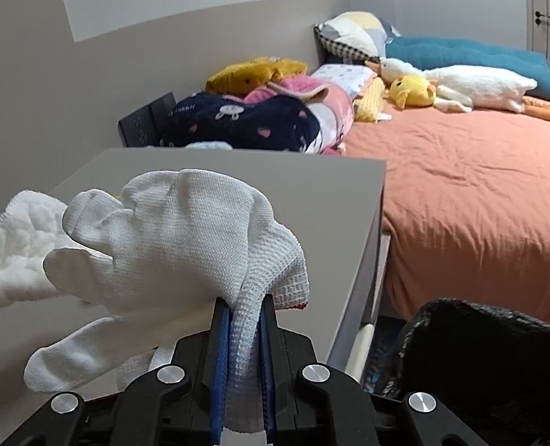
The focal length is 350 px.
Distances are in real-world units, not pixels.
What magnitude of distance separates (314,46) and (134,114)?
50.47 inches

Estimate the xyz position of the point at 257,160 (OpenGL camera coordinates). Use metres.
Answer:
(-0.022, 0.082, -0.449)

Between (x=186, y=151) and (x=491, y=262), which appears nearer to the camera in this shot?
(x=186, y=151)

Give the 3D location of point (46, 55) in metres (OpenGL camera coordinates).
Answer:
(-0.365, 0.277, -0.421)

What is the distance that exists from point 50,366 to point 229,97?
0.725m

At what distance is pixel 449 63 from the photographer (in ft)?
4.775

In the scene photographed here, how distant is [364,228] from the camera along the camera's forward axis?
0.313 m

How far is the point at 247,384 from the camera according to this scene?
0.099 metres

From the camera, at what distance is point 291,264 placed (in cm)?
12.4

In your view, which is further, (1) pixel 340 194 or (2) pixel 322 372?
(1) pixel 340 194

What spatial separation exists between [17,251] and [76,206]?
0.075 metres

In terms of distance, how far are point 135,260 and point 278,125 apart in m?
0.504

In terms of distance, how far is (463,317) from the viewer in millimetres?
289

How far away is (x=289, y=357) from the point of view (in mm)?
86

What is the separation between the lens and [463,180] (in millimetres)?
861

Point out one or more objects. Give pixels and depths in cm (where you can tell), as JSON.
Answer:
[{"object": "table", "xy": [334, 204], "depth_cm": 34.9}, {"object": "black-lined bin", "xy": [525, 412]}, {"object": "white glove", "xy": [183, 238], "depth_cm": 11.5}, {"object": "bed", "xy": [525, 204], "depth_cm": 74.6}]

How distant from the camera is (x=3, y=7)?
12.53 inches

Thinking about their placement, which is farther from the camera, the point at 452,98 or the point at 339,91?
the point at 452,98
